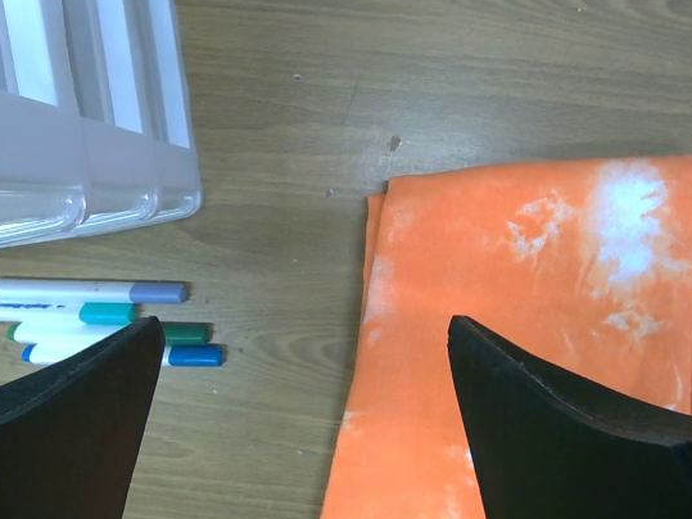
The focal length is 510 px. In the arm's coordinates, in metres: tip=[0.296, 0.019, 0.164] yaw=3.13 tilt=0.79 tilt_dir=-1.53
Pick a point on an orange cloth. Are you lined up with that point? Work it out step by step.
Orange cloth: pixel (578, 258)
Going straight down, the gripper lands at: (328, 273)
Error right in the image ≈ 0.129 m
Error up in the image ≈ 0.010 m
Image right, in the arm's axes = (cos(yaw), sin(yaw)) = (cos(3.13), sin(3.13)) = (-1.000, 0.012)
Image up, in the arm's axes = (-sin(yaw), cos(yaw)) = (-0.012, -1.000)
Move = error right × image right + error up × image up = 0.129 × (-1.000, 0.012) + 0.010 × (-0.012, -1.000) = (-0.129, -0.008) m
New position = tip + move = (0.296, 0.019) + (-0.129, -0.008) = (0.167, 0.011) m
Length of the move = √((-0.129)² + (-0.008)²) = 0.129 m
Lined up (within 0.02 m)? 0.129 ≥ 0.02, so no
